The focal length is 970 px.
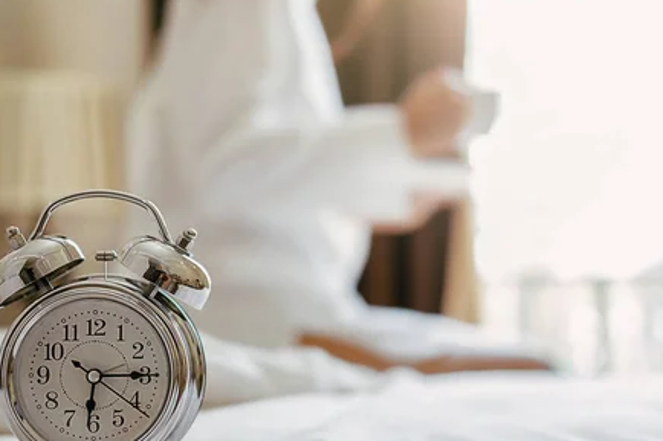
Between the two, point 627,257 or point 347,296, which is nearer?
point 347,296

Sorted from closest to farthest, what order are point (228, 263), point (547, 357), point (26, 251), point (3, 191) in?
point (26, 251) < point (547, 357) < point (228, 263) < point (3, 191)

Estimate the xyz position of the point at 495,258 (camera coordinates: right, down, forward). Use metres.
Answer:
(0.49, 0.11, 2.90)

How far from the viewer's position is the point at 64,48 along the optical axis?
3087 millimetres

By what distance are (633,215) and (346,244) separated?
37.8 inches

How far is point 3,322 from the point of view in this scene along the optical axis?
256 cm

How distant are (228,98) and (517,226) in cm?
123

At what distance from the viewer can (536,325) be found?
306 centimetres

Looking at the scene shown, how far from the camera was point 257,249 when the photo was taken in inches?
75.7

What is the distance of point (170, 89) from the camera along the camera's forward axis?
2.05 m

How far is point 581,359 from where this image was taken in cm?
300

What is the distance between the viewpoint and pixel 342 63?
9.71 feet

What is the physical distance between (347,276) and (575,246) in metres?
0.84

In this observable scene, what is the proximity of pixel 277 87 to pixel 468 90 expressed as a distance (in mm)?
452

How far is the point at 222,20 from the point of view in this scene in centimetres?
206

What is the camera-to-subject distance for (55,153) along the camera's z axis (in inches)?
103

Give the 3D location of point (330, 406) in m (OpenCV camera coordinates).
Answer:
(0.00, 0.18, 0.91)

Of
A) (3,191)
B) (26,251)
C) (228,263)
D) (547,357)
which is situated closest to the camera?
(26,251)

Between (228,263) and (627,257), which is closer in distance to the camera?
(228,263)

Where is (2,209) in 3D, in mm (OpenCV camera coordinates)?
(-980, -32, 2853)

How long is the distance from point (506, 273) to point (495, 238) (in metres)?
0.13

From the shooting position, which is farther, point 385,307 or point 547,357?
point 385,307

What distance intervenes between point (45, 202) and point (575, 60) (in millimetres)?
1500
